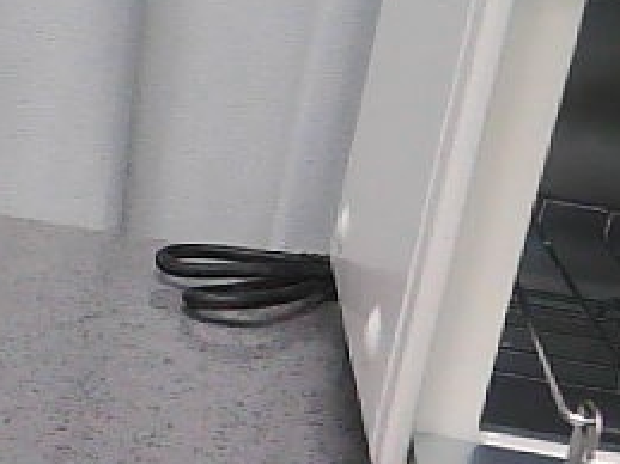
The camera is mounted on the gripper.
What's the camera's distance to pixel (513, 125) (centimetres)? Around 29 cm
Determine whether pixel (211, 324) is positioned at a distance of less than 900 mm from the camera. Yes
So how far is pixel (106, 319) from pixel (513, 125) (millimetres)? Around 234 mm
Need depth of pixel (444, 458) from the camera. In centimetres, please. Around 31 cm
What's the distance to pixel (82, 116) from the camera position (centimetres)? Around 57 cm
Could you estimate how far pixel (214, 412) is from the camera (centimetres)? Around 40 cm
